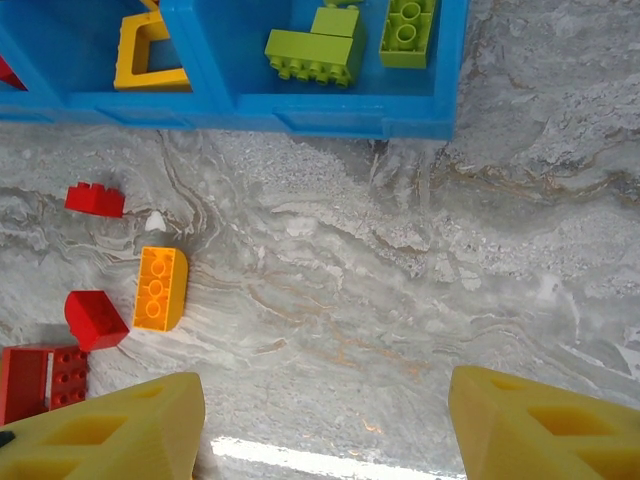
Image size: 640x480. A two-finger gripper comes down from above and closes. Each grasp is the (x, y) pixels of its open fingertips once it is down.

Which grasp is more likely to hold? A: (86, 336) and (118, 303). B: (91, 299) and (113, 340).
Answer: A

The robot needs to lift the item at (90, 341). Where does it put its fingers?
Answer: [[89, 276], [118, 362]]

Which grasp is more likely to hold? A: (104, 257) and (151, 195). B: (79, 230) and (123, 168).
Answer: B

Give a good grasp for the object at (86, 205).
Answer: [[98, 227], [109, 176]]

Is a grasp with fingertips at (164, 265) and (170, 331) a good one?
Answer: No

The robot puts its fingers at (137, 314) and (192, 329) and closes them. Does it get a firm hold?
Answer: Yes

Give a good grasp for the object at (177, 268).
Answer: [[128, 290], [213, 275]]

